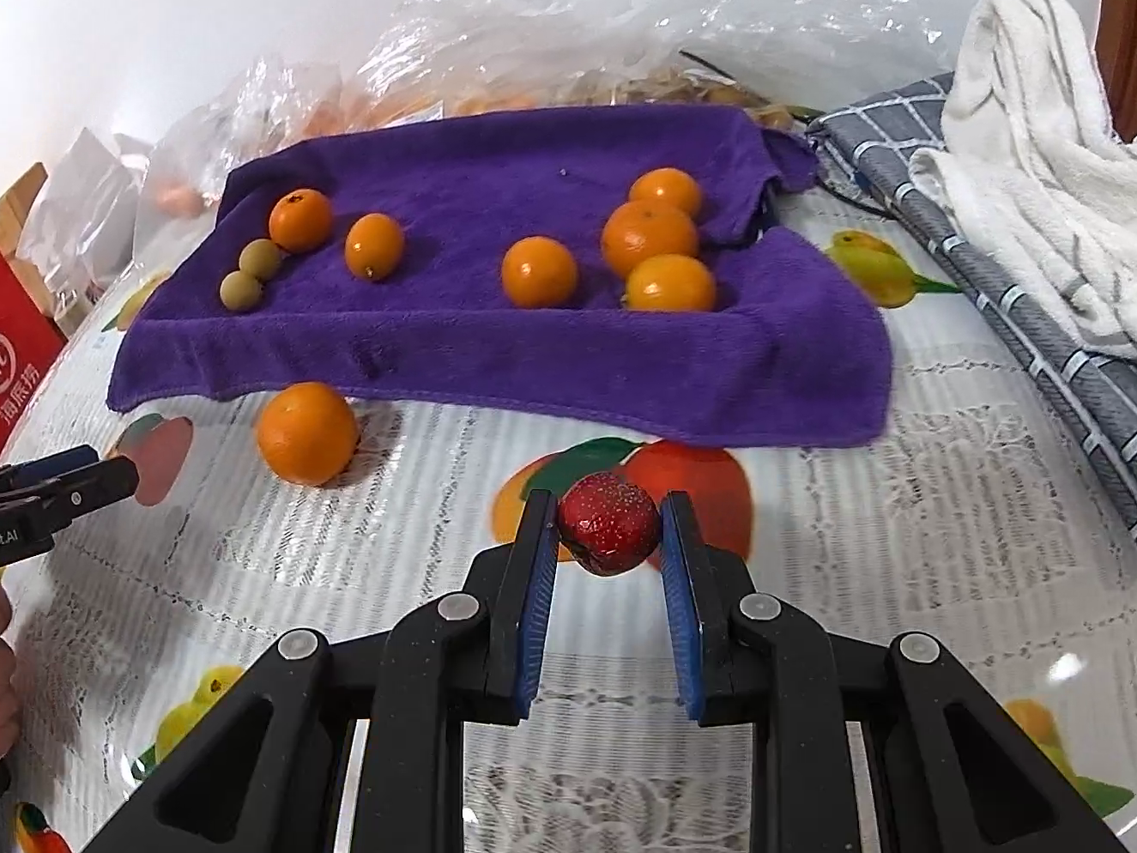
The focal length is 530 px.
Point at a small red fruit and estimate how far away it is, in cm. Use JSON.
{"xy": [609, 522], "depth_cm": 11.1}
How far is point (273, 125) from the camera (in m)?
0.342
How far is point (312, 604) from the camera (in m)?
0.144
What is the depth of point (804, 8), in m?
0.250
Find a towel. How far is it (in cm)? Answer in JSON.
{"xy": [791, 363], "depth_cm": 16.3}
